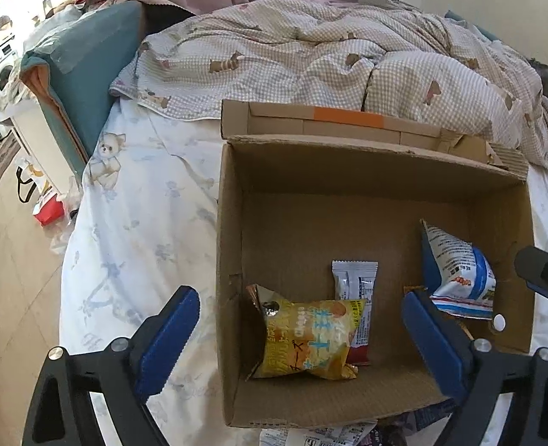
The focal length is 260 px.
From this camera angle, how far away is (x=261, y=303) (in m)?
0.201

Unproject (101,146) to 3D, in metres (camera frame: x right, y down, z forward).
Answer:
(-0.312, -0.132, 0.377)

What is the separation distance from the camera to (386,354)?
0.221 metres

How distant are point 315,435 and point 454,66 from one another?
55.3 cm

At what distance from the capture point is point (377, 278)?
0.241 meters

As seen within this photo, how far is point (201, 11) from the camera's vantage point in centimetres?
62.4

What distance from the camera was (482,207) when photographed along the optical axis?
234 mm

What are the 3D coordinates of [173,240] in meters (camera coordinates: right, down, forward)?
(-0.119, 0.021, 0.292)

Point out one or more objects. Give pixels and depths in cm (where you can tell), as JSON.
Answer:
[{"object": "bed", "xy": [138, 217], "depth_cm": 30.7}, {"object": "tiled floor", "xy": [15, 251]}, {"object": "washing machine", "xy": [2, 68]}, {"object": "teal cushion", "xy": [82, 68]}, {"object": "rumpled checked duvet", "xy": [341, 55], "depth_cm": 39.6}]

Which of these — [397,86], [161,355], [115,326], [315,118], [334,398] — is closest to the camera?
[161,355]

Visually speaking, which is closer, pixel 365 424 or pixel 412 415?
pixel 365 424

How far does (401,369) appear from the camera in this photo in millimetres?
198

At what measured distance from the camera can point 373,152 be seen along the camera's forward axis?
0.525 feet

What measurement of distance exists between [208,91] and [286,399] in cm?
49.7

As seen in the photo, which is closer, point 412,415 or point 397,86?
point 412,415

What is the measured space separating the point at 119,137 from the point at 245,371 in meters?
0.414

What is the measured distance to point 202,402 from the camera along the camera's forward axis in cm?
19.2

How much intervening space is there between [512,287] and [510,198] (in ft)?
0.308
